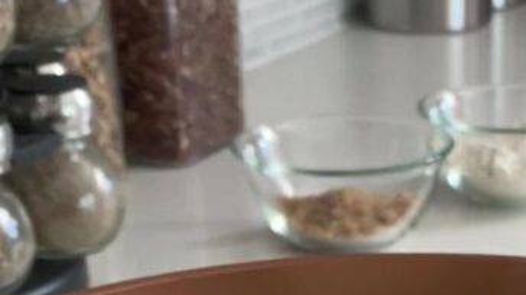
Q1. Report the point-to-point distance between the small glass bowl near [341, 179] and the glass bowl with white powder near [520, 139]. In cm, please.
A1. 10.2 cm.

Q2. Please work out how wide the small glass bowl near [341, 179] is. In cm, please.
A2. 8.8 cm.

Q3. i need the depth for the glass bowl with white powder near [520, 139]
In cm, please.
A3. 105.3 cm.

